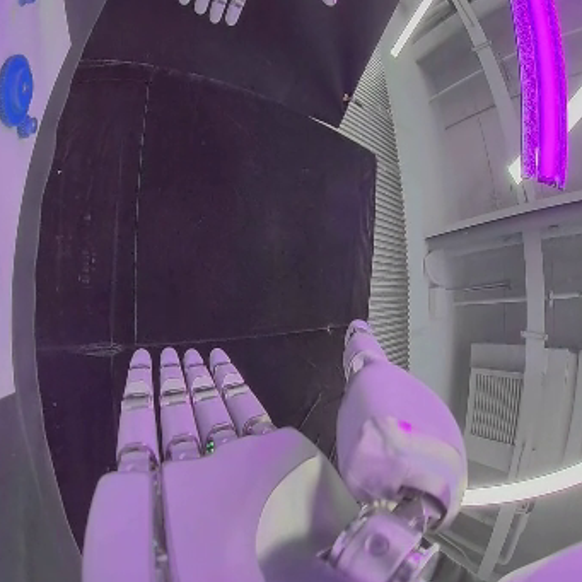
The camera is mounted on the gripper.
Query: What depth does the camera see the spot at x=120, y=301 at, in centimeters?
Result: 59.5 centimeters
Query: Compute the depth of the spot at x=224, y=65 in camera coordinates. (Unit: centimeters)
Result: 69.1 centimeters
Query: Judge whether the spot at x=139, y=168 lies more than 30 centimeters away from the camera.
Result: Yes
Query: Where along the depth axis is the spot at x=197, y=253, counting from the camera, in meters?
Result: 0.724 meters
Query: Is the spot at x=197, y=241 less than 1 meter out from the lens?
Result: Yes
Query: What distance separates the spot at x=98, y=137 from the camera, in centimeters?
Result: 52.5 centimeters
